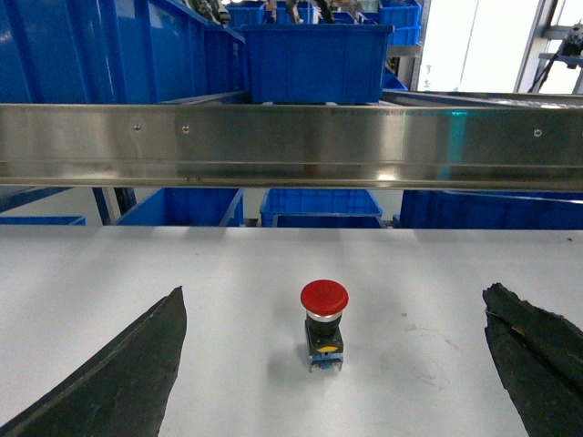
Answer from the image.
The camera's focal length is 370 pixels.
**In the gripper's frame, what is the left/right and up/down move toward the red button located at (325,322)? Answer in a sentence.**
The gripper should go 1.2 cm to the right and 14.4 cm down.

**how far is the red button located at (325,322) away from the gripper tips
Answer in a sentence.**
From the fingertips, the distance to the red button located at (325,322) comes to 19.8 cm.

